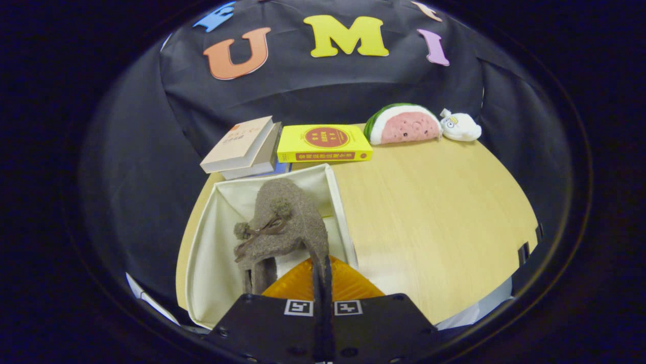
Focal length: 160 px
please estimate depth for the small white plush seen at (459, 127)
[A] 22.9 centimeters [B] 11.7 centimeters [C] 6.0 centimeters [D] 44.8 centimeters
[D]

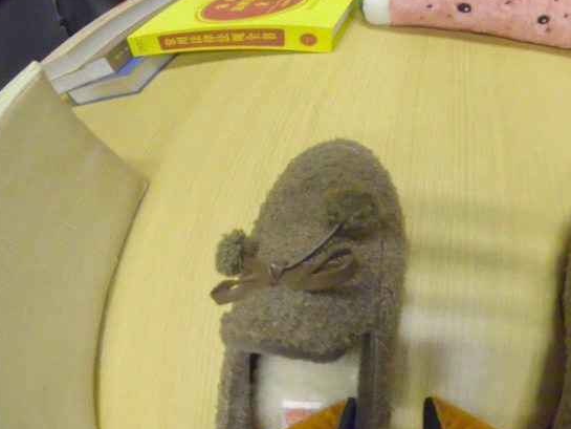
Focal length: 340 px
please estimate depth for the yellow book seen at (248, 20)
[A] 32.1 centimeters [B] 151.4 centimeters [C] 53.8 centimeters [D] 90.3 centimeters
[A]

